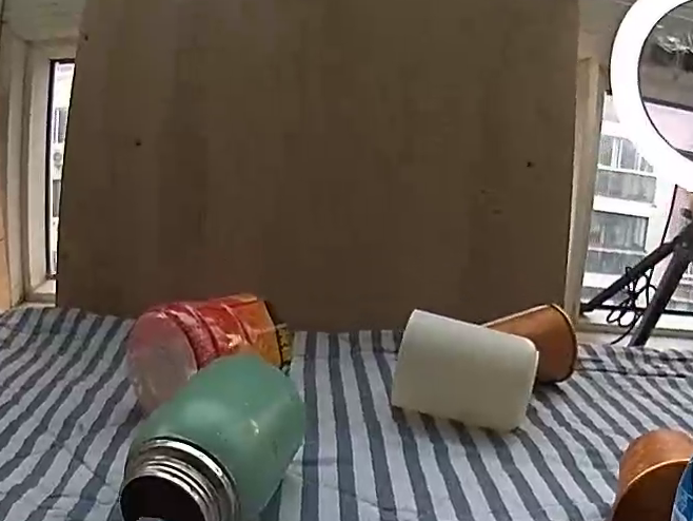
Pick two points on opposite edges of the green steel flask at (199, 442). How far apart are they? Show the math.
Actual size ≈ 7.2 cm
Opposite edges: (152, 413), (275, 490)
Size in the image = √((275 − 152)² + (490 − 413)²) = 145 px
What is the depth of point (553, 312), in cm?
55.4
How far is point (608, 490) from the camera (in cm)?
39.6
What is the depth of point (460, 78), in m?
0.640
